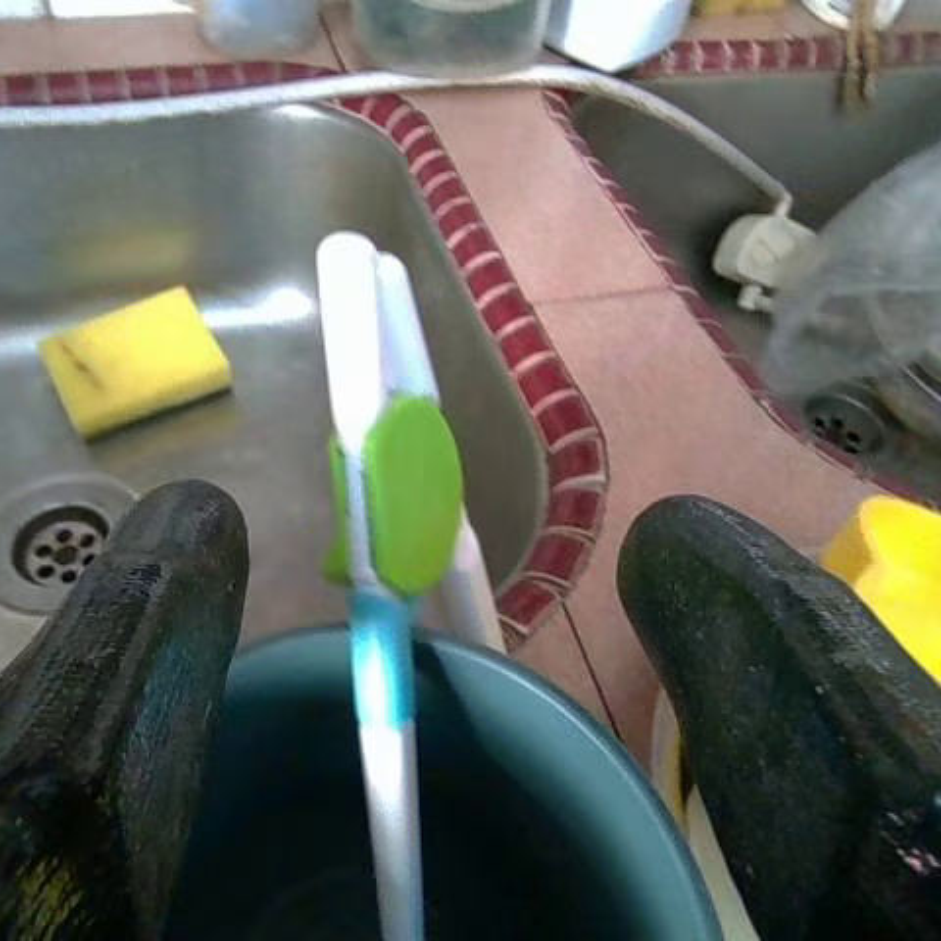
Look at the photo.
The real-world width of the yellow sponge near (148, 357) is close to 9.2 centimetres.
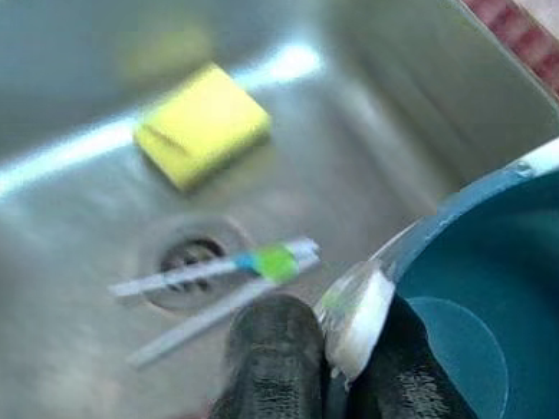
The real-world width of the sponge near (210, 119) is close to 9.1 centimetres.
